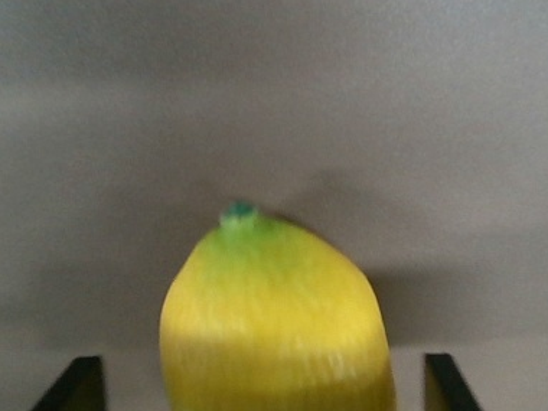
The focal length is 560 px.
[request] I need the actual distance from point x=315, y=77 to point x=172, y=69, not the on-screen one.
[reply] 3.8 cm
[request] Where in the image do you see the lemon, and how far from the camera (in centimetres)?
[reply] x=277, y=361, 13.1 cm
